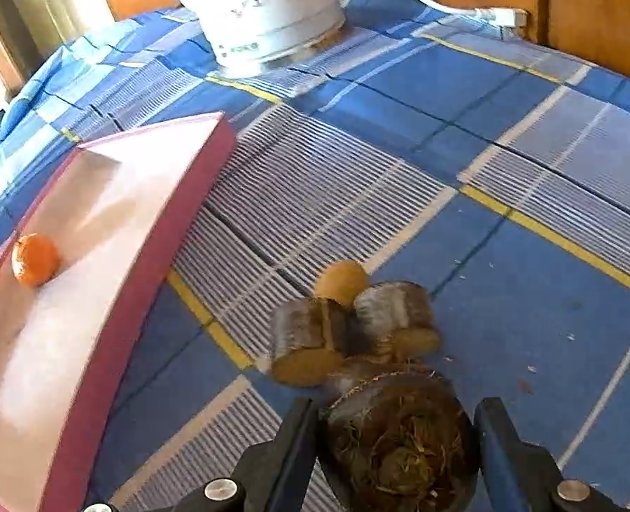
The surface at <369, 103> appears at a camera distance of 31.7 cm.
Comparing the surface at <237, 437> and the surface at <224, 253>, the more distant object is the surface at <224, 253>.
In camera coordinates, the surface at <612, 8> has a depth of 27.0 cm.
Looking at the surface at <92, 199> and the surface at <566, 140>, what sits nearer the lens is the surface at <566, 140>.
